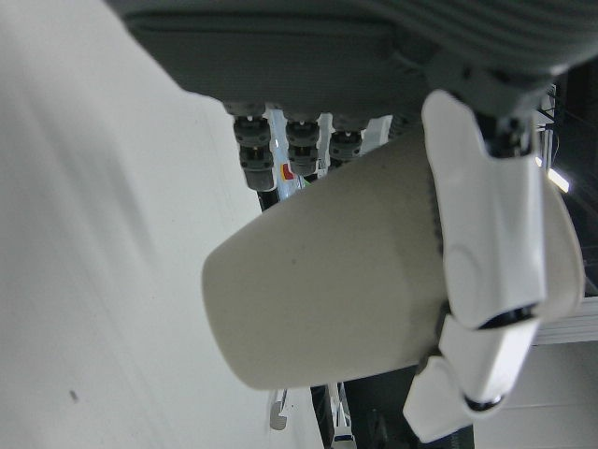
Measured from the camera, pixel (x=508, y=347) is 0.084 metres away.
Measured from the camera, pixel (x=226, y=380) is 0.431 metres away.
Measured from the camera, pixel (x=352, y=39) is 0.075 metres away.
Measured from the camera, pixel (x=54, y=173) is 0.237 metres away.
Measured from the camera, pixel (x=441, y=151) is 0.081 metres away.
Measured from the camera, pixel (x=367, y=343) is 0.117 metres away.
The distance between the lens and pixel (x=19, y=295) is 0.203 metres.
